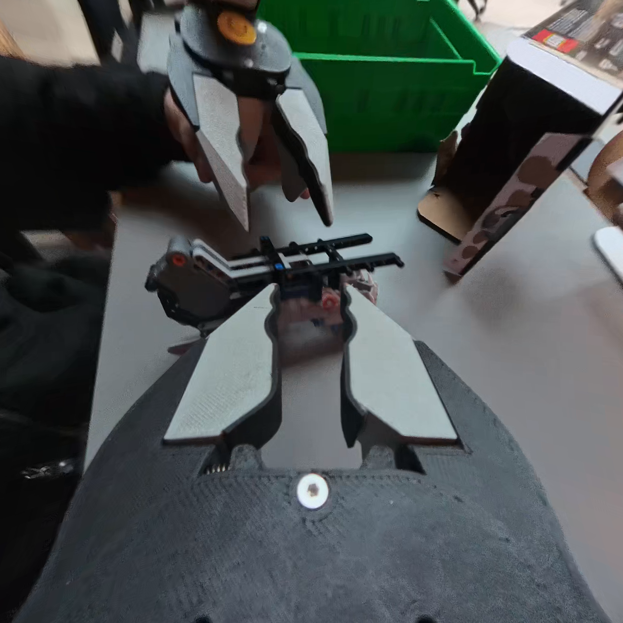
Prompt: What is the depth value of the lego model at (270, 270) (cm)?
Response: 16 centimeters, roughly.

Prompt: Is it the case that the spot at pixel (88, 275) lies farther from the camera than the spot at pixel (358, 107)?
Response: yes

Prompt: How far does the spot at pixel (496, 290) lie from the point of view of this shot (cm)?
Response: About 27 centimeters.

Prompt: Does the spot at pixel (12, 407) lie farther from the camera than the spot at pixel (544, 228)?
Response: no

Prompt: The spot at pixel (403, 293) is it farther from camera than the spot at pixel (41, 235)?
Response: no

